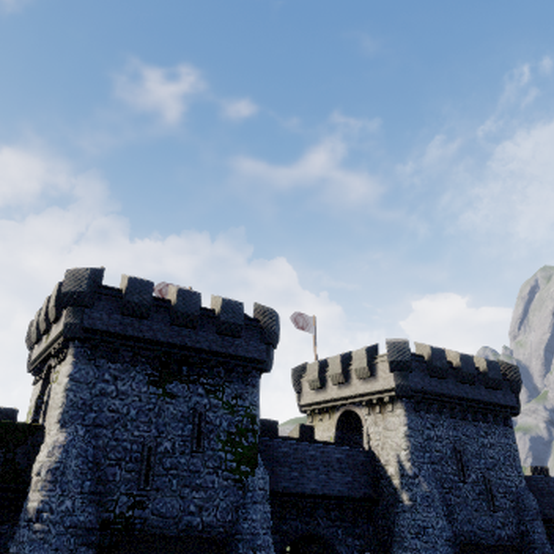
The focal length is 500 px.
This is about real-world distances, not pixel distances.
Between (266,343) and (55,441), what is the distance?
11.3 metres

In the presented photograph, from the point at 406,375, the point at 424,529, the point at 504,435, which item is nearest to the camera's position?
the point at 424,529

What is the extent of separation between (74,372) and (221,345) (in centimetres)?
727

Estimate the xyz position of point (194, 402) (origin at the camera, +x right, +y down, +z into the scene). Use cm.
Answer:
(-413, 594, 2477)

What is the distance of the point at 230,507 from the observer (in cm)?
2429

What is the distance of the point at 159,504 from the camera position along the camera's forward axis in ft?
73.8

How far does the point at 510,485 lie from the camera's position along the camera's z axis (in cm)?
3522

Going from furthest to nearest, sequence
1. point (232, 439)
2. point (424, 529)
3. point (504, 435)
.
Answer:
point (504, 435) > point (424, 529) > point (232, 439)

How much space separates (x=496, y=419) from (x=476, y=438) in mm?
2517

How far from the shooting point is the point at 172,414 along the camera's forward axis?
24.0 metres

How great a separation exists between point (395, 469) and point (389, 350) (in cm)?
673

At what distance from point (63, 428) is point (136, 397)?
3.37 meters

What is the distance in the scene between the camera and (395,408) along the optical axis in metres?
32.9

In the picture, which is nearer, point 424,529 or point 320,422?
point 424,529

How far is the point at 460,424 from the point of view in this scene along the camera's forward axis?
113ft

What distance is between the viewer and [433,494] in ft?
101

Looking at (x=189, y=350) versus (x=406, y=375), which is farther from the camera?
(x=406, y=375)

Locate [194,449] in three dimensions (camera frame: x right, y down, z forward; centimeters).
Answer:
(-397, 783, 2397)

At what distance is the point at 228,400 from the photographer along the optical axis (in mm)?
25841

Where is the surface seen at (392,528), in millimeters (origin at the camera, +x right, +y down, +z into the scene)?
(6205, 13982, 31484)

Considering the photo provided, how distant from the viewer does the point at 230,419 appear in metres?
25.6

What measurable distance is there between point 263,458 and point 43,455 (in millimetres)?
12435

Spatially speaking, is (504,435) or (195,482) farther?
(504,435)
